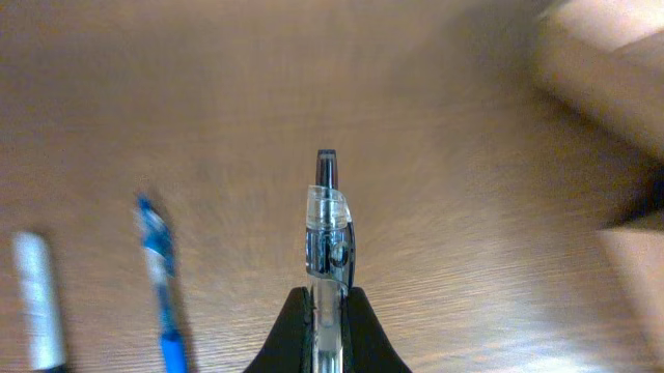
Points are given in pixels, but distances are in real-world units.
What's the spatial distance between point column 563, row 207 and point column 317, row 101? It comes to 16.9 centimetres.
What's the spatial distance between point column 242, row 345 and point column 261, row 76? It comes to 17.8 centimetres.
What's the spatial distance between point column 245, row 250 and point column 412, row 107? It comes to 14.3 centimetres.
Has point column 261, row 76 got more than 57 centimetres of space between it and the camera? (yes/no) no
So is point column 639, row 161 further from the camera than 40 centimetres, would you say? (yes/no) no
Tell me the distance from the viewpoint to point column 563, row 207. Depth: 20.7 centimetres.
Estimate depth: point column 317, row 101. I'd estimate 22.3 centimetres.
